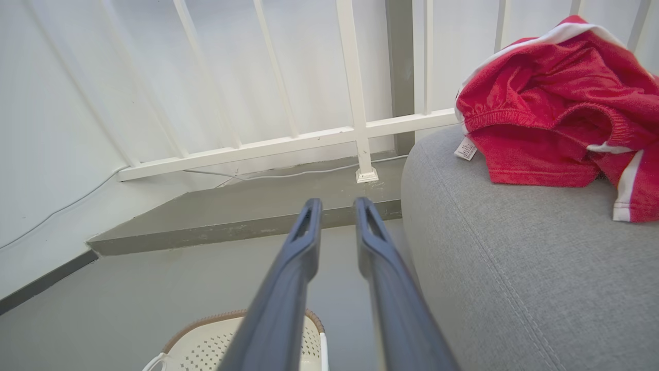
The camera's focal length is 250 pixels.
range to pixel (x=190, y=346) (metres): 0.440
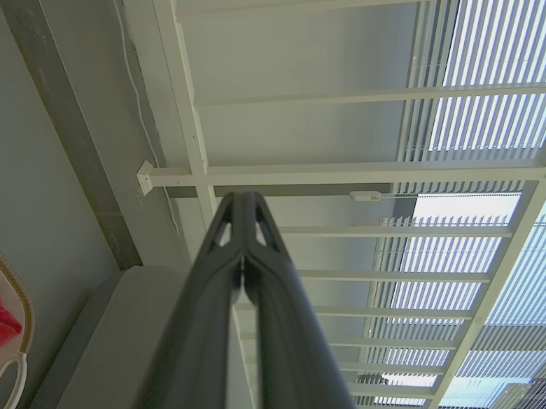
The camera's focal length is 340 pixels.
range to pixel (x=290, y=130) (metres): 1.058
